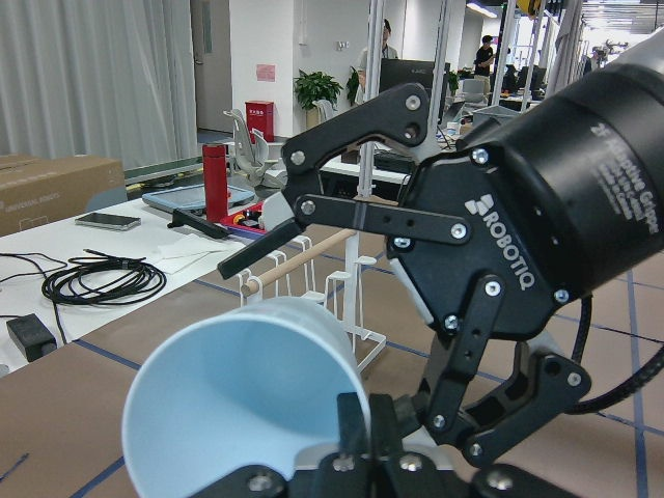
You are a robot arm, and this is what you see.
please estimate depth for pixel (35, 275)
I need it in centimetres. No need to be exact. 103
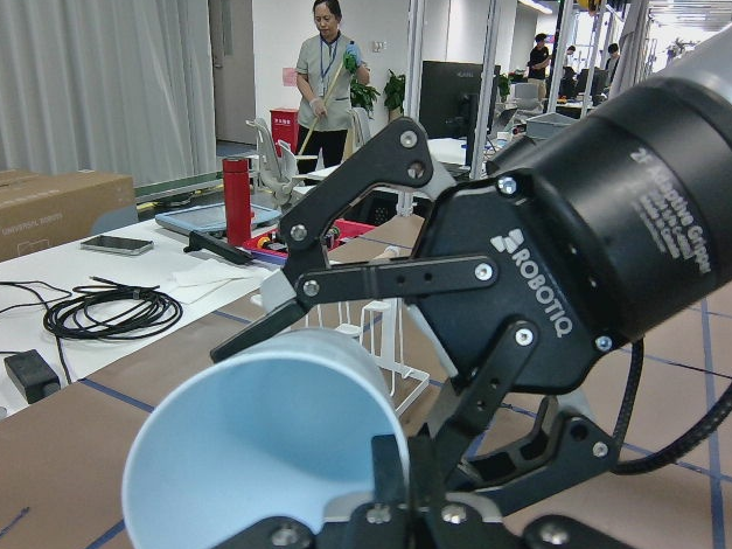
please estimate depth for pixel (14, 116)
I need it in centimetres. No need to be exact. 326
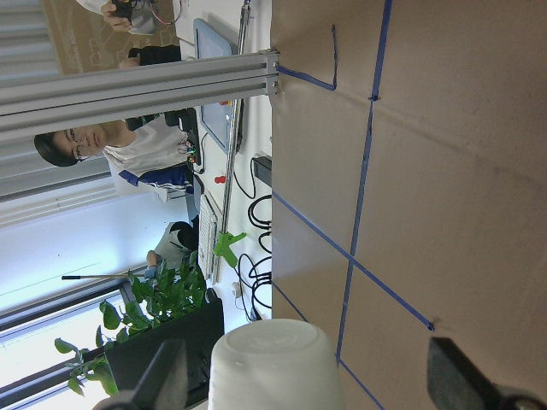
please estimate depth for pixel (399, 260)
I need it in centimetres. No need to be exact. 52
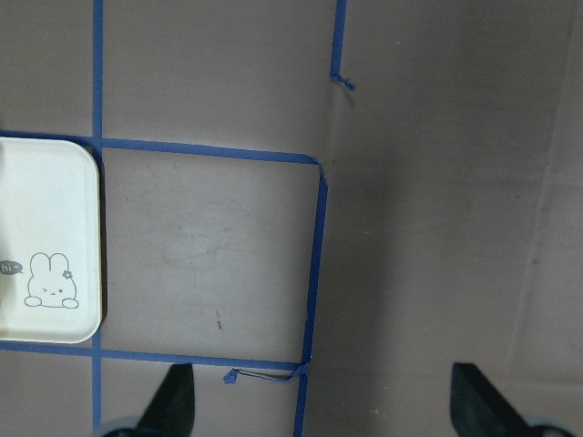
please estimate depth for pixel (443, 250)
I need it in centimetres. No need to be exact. 47
